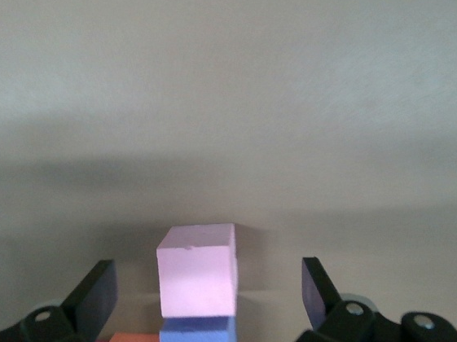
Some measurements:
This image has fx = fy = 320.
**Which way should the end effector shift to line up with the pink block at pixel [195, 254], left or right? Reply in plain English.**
Pretty sure it's left.

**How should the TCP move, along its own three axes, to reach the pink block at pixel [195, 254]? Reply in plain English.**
It's 0.7 inches left, 1.4 inches down and 3.3 inches forward in the gripper's frame.

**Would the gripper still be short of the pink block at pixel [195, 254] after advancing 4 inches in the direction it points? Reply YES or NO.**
NO

